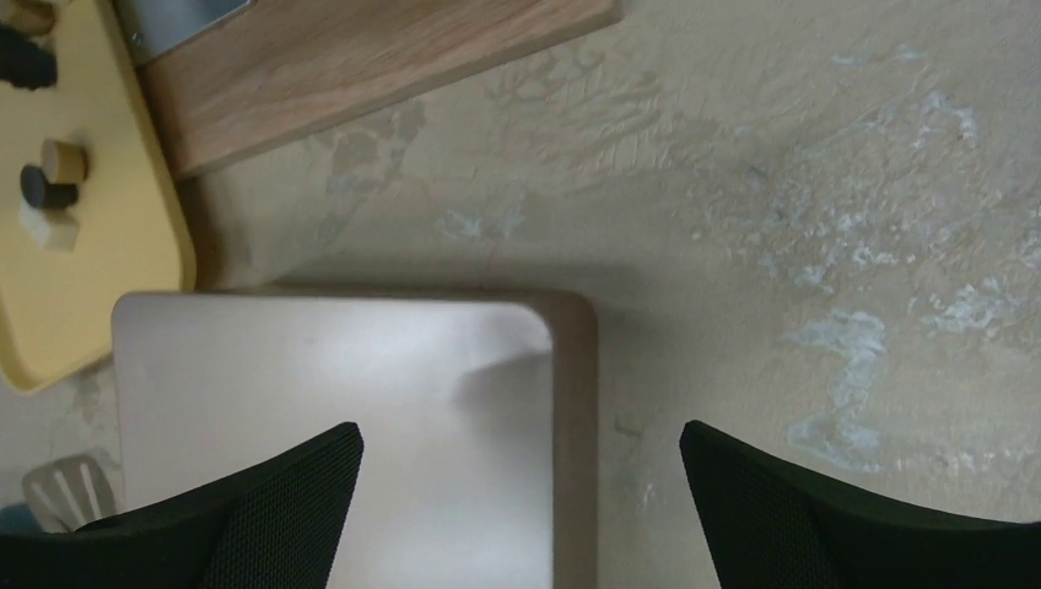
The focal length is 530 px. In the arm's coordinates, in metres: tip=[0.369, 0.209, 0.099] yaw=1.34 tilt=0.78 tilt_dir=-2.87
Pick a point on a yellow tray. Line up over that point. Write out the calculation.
Yellow tray: pixel (63, 287)
Where the gripper would land: (552, 412)
Gap right in the picture ≈ -0.360 m
Gap up in the picture ≈ 0.033 m
Picture right, in the arm's axes = (cos(yaw), sin(yaw)) = (cos(1.34), sin(1.34)) = (0.229, 0.973)
Picture up, in the arm's axes = (-sin(yaw), cos(yaw)) = (-0.973, 0.229)
Move = gap right * picture right + gap up * picture up = -0.360 * (0.229, 0.973) + 0.033 * (-0.973, 0.229) = (-0.115, -0.343) m
Target = tip + move = (0.369, 0.209) + (-0.115, -0.343) = (0.254, -0.134) m
Distance to move = sqrt((-0.115)^2 + (-0.343)^2) = 0.362 m
Lined up before moving (within 0.02 m)? 0.362 >= 0.02, so no
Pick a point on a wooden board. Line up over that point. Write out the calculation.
Wooden board: pixel (305, 61)
Where the gripper would land: (552, 412)
Gap right in the picture ≈ -0.143 m
Gap up in the picture ≈ 0.144 m
Picture right, in the arm's axes = (cos(yaw), sin(yaw)) = (cos(1.34), sin(1.34)) = (0.229, 0.973)
Picture up, in the arm's axes = (-sin(yaw), cos(yaw)) = (-0.973, 0.229)
Move = gap right * picture right + gap up * picture up = -0.143 * (0.229, 0.973) + 0.144 * (-0.973, 0.229) = (-0.173, -0.106) m
Target = tip + move = (0.369, 0.209) + (-0.173, -0.106) = (0.196, 0.103) m
Distance to move = sqrt((-0.173)^2 + (-0.106)^2) = 0.203 m
Lined up before moving (within 0.02 m)? 0.203 >= 0.02, so no
